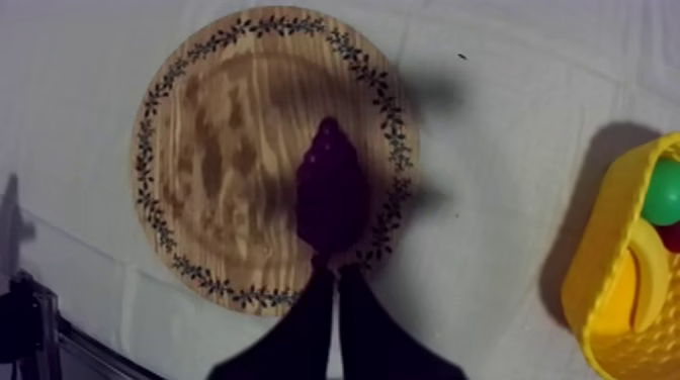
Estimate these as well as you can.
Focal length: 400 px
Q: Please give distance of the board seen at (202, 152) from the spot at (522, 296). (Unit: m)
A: Around 0.354 meters.
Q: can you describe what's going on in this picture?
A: a dark gripper is reaching in from the bottom, with its tips right by a dark purple object over a round wooden board. the board sits on a pale cloth, and a yellow basket holding some colorful items is off to the right. some dark equipment shows in the lower left corner.
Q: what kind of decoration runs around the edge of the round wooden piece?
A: a ring of dark leafy vine-like markings goes around it near the rim.
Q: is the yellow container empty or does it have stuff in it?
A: it has a few things in it, including a green round item and a yellow curved one.
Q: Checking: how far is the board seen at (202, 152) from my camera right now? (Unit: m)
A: Depth: 0.384 meters.
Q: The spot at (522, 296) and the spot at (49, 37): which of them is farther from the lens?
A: The spot at (49, 37) is more distant.
